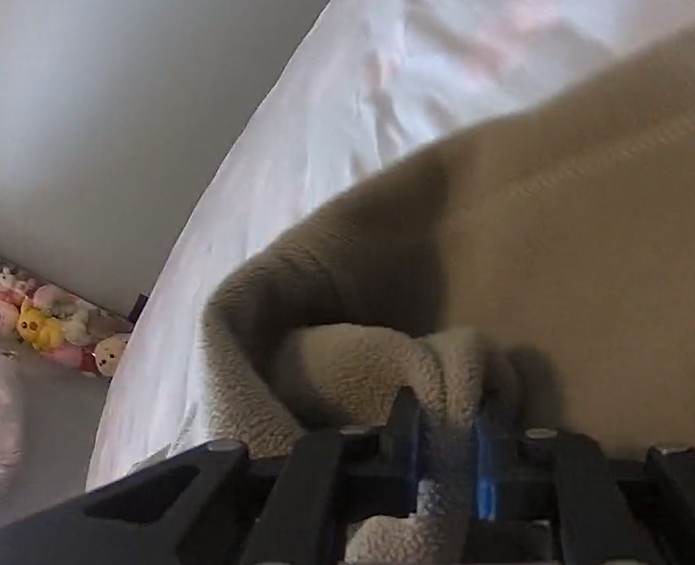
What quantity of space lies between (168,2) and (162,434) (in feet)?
4.592

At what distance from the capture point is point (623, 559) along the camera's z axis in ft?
0.189

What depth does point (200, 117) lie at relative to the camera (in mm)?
1808

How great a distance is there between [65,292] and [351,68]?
6.245ft

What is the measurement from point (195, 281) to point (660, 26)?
27.66 inches

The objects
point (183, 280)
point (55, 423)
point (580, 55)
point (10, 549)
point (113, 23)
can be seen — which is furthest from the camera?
point (55, 423)

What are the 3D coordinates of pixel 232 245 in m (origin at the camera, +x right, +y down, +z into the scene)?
(-0.134, -0.041, 0.689)

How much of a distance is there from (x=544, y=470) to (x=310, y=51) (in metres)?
0.847

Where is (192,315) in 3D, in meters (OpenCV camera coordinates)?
(-0.191, 0.040, 0.725)

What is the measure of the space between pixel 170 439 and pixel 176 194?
150.0 centimetres

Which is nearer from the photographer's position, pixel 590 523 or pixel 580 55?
pixel 590 523

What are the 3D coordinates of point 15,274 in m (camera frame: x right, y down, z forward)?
(-1.244, -0.017, 2.003)

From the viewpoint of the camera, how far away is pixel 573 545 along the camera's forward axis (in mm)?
62

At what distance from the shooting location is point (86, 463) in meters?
1.939

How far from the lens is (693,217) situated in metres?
0.127

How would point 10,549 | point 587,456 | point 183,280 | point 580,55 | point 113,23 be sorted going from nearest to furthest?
point 10,549, point 587,456, point 580,55, point 183,280, point 113,23

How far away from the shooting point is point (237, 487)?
0.087 meters

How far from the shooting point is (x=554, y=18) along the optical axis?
0.883 ft

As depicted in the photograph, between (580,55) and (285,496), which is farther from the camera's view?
(580,55)

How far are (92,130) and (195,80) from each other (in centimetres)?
39.4

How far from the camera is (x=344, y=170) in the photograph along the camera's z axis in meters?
0.447

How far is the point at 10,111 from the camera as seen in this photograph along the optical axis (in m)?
1.736

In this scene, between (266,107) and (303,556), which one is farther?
(266,107)
